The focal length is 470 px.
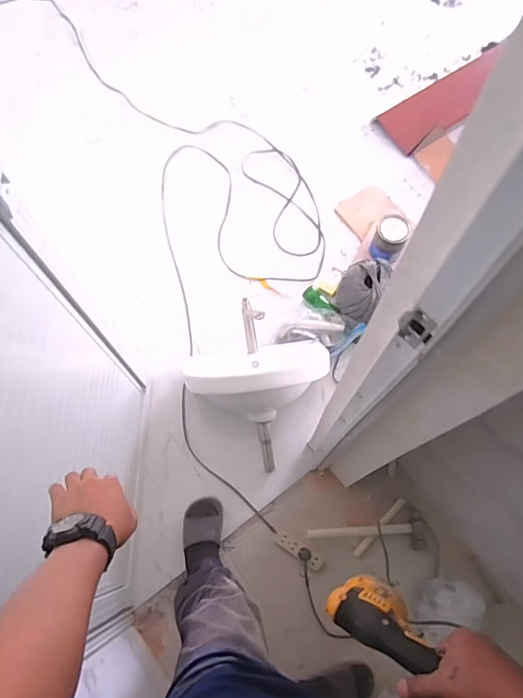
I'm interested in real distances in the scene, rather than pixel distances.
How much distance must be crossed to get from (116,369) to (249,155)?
40.55 inches

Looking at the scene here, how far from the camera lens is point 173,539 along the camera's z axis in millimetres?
1272

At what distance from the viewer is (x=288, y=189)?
5.576 feet

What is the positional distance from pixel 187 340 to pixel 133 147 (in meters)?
0.831

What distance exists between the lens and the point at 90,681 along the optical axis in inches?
32.72

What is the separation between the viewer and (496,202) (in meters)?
0.298

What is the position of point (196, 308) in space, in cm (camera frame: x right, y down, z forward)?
(-21.4, -13.1, 153.4)

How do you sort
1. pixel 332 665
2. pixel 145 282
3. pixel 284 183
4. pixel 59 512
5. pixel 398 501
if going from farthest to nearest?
pixel 284 183, pixel 145 282, pixel 398 501, pixel 332 665, pixel 59 512

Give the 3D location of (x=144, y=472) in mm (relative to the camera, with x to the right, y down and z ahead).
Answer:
(-334, 352, 1301)

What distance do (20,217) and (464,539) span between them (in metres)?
1.672

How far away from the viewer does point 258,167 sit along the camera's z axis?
5.680 feet

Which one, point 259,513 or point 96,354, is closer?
point 96,354

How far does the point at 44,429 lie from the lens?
76.8 centimetres

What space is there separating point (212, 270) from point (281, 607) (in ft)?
3.444

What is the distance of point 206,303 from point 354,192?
2.159 feet

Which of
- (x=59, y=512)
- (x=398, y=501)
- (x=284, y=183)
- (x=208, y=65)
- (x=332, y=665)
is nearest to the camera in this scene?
(x=59, y=512)

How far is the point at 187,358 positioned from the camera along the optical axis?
1456 millimetres

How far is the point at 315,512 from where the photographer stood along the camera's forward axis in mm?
1309

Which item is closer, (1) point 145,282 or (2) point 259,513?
(2) point 259,513

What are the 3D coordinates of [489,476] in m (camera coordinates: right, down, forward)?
(0.469, 0.264, 0.950)

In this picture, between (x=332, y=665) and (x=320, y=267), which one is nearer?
(x=332, y=665)

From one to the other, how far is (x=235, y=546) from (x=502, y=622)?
76.6cm

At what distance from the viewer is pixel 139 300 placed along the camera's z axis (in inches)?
59.19
